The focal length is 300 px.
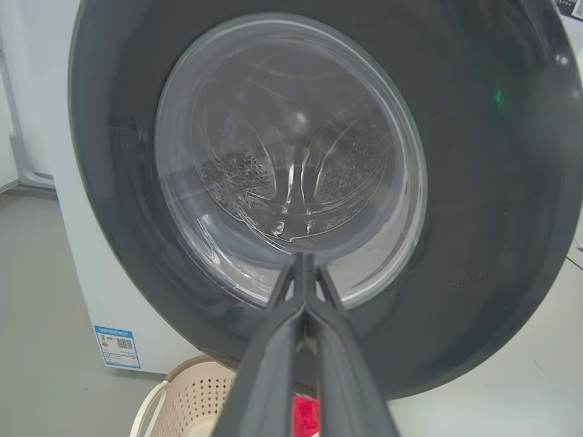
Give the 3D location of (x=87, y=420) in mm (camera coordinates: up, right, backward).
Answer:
(-326, -328, -469)

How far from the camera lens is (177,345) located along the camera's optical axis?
487mm

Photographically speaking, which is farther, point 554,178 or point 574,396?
point 574,396

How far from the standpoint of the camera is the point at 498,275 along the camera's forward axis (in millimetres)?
200

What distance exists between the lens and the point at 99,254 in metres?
0.418

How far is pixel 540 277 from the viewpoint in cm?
18.3

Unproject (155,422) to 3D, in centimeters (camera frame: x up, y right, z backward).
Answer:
(-26.0, -17.3, -37.2)

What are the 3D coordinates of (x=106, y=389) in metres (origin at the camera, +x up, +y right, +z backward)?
(-0.302, -0.326, -0.521)

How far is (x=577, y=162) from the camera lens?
157 millimetres

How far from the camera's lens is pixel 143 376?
21.69 inches

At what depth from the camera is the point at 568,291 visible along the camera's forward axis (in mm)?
1029

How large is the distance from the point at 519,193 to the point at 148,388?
0.626 meters

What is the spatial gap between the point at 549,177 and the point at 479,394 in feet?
2.130

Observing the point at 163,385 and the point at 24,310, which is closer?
the point at 163,385

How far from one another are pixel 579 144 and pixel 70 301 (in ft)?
2.884

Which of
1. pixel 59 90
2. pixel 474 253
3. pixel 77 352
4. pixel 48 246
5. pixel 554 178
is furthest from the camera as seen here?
pixel 48 246

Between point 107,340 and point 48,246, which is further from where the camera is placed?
point 48,246

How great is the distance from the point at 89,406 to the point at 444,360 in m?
0.566

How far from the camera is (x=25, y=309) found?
2.121ft

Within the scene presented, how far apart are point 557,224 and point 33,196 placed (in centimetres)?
134.9

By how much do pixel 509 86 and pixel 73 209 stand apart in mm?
469

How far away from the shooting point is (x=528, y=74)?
16.0 cm

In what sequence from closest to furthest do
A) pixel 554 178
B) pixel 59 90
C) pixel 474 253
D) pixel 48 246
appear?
pixel 554 178 < pixel 474 253 < pixel 59 90 < pixel 48 246
